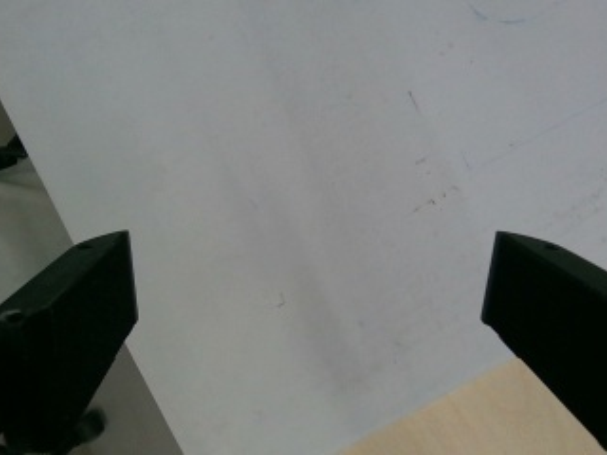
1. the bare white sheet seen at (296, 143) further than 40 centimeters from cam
No
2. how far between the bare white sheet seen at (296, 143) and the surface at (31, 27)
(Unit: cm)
About 18.5 centimeters.
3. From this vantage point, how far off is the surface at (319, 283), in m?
Around 0.268 meters.
